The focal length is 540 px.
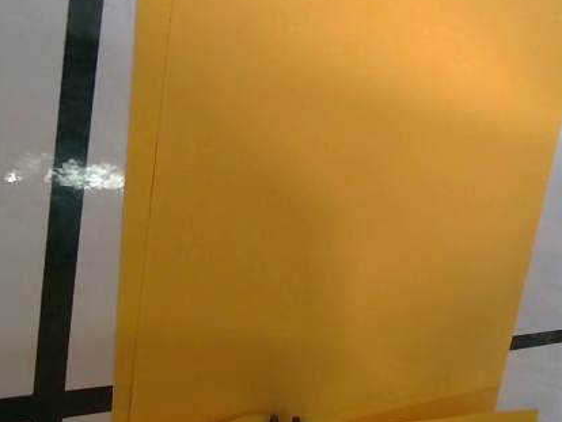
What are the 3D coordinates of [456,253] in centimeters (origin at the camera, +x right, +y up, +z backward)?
(3.8, -0.9, -11.5)

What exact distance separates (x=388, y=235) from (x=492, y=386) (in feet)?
0.198

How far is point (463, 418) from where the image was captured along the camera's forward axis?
126mm

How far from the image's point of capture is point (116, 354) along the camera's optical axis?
0.241 ft

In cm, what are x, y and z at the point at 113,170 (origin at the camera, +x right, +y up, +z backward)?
(-2.2, 0.5, -6.9)

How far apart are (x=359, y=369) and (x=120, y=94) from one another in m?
0.067

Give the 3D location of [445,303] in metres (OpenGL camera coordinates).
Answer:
(0.036, -0.020, -0.116)

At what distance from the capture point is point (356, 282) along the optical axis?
9.9cm

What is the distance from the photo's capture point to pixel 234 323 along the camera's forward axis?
8.4 centimetres

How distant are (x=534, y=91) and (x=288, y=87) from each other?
67 millimetres

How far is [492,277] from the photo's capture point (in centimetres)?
12.4

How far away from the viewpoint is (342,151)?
0.091 metres

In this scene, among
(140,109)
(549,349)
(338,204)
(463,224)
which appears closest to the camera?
(140,109)

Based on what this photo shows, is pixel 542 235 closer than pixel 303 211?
No

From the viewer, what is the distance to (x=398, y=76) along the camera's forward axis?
0.096 m

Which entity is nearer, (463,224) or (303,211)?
(303,211)

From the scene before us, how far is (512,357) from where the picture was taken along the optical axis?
13.6 centimetres

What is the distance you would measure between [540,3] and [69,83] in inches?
3.95

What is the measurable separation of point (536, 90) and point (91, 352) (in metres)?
0.107

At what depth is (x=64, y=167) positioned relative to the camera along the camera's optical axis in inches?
2.59

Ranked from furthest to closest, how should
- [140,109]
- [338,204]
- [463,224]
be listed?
[463,224] > [338,204] > [140,109]

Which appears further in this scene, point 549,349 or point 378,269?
point 549,349

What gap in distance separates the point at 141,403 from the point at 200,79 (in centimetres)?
4.7
